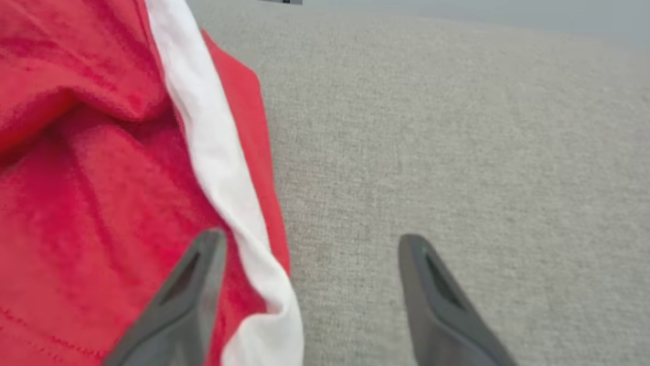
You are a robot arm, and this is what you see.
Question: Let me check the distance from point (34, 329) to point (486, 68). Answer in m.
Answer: roughly 0.276 m

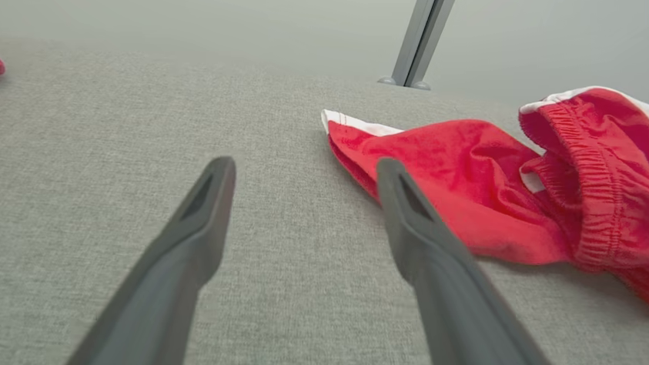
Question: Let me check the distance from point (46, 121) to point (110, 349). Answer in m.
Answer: roughly 0.266 m

